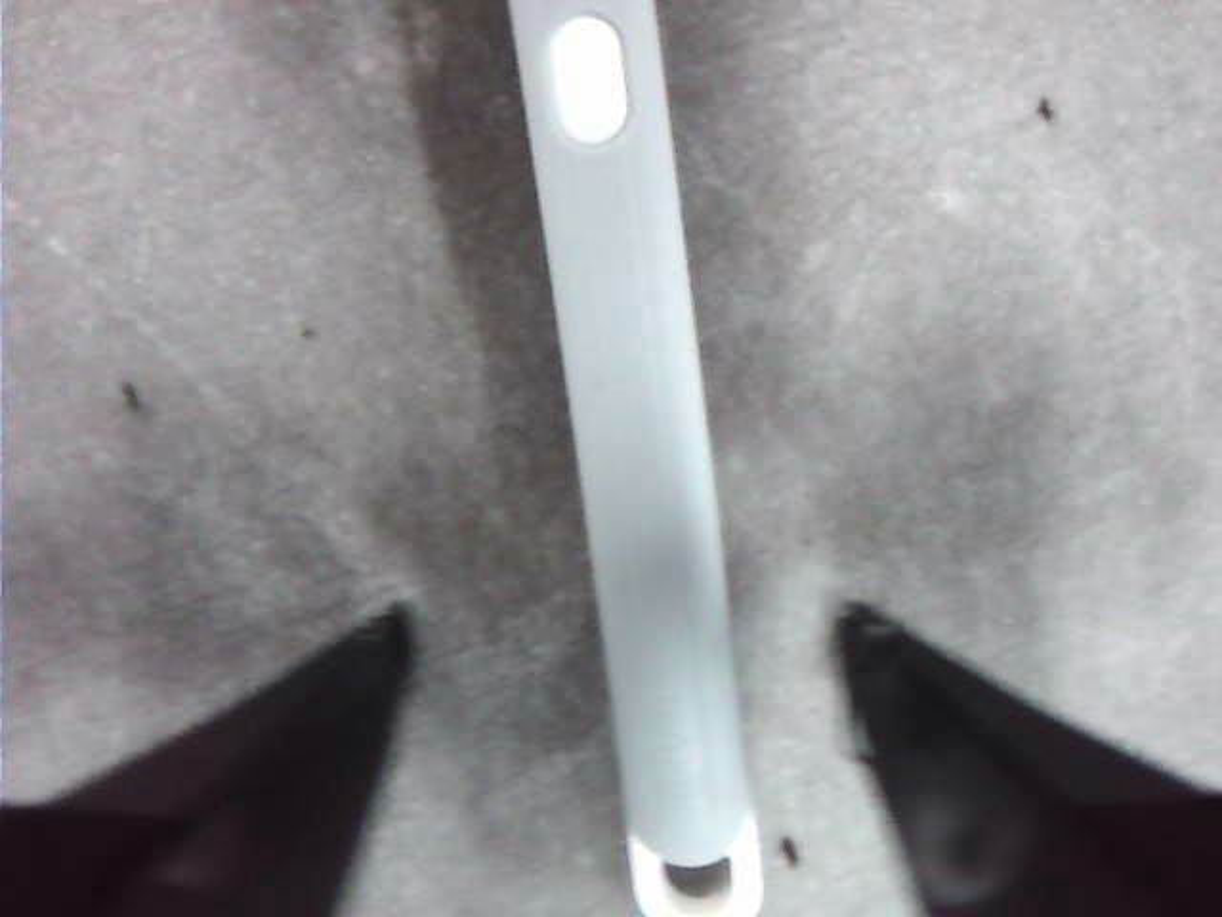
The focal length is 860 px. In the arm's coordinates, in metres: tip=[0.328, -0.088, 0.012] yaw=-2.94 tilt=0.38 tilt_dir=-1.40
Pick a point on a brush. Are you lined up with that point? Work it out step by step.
Brush: at (640, 497)
Where the gripper would land: (624, 635)
Gap right in the image ~ 0.002 m
Gap up in the image ~ 0.021 m
Image right, in the arm's axes = (cos(yaw), sin(yaw)) = (cos(-2.94), sin(-2.94)) = (-0.980, -0.200)
Image up, in the arm's axes = (-sin(yaw), cos(yaw)) = (0.200, -0.980)
Move = gap right * image right + gap up * image up = 0.002 * (-0.980, -0.200) + 0.021 * (0.200, -0.980) = (0.002, -0.021) m
Target = tip + move = (0.328, -0.088) + (0.002, -0.021) = (0.330, -0.109) m
Length of the move = sqrt(0.002**2 + (-0.021)**2) = 0.021 m
Lined up (within 0.02 m)? 0.021 >= 0.02, so no
